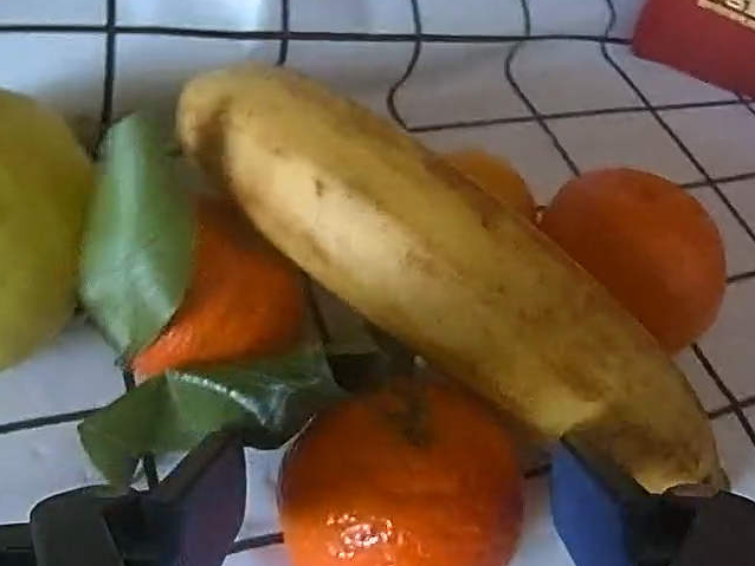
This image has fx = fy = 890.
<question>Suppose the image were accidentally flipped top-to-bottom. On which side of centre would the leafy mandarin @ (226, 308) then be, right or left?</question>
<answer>left</answer>
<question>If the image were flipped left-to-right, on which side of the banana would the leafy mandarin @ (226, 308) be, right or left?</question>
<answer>right</answer>
